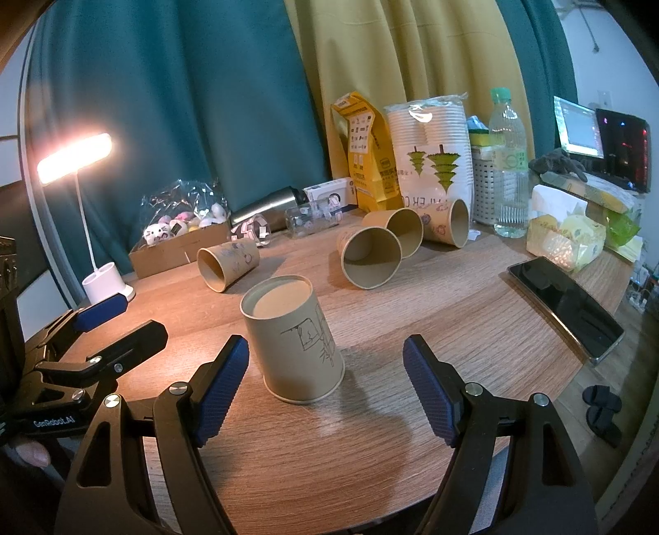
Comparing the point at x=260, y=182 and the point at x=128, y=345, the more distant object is the point at x=260, y=182.
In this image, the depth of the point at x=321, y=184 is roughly 57 cm.
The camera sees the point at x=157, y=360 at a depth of 24 cm.
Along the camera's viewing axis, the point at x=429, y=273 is 30 cm out.
